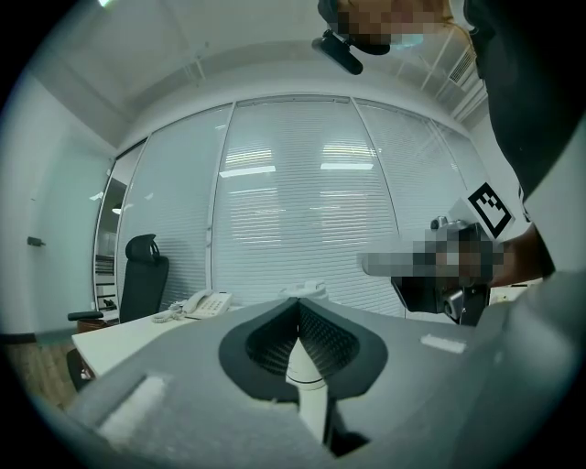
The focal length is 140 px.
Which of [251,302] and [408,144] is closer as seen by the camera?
[251,302]

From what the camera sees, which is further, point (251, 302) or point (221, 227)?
point (221, 227)

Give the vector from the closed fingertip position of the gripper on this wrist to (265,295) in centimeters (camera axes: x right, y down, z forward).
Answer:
(-16.4, 27.1, 54.5)

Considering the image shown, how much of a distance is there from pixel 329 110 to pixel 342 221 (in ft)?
3.18

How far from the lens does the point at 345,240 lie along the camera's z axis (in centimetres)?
71.1

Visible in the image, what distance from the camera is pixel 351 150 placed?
2.705 feet

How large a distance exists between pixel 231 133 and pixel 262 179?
0.52 meters

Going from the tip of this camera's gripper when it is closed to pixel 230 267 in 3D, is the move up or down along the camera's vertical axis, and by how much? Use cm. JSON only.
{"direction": "down", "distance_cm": 13.5}

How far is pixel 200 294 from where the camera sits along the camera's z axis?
1.709 ft

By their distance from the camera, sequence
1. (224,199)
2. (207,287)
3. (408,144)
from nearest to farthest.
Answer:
1. (207,287)
2. (224,199)
3. (408,144)

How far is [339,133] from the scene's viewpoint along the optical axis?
0.86 meters

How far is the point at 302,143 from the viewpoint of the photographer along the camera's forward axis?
2.726ft

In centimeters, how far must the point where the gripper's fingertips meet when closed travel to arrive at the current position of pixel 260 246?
62.3

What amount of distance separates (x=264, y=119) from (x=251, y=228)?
867 mm

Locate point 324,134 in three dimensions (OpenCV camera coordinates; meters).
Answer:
(0.203, -0.691, 0.851)

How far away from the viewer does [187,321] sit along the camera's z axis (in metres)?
0.39

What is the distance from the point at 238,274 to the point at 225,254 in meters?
0.13

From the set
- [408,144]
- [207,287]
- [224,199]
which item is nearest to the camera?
[207,287]

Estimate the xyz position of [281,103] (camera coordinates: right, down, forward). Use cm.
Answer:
(-12.3, -109.2, 92.9)

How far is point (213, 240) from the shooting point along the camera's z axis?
2.299ft

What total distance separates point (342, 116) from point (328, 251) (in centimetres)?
107.6

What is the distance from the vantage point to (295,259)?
691 mm

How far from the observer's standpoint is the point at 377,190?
0.77 meters

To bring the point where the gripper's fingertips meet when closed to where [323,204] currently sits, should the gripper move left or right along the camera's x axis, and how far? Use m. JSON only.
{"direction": "right", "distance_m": 0.146}

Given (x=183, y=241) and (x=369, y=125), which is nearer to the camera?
(x=183, y=241)

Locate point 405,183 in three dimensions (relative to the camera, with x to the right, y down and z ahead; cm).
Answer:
(76.1, -33.4, 78.8)

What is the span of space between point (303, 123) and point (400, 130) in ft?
2.94
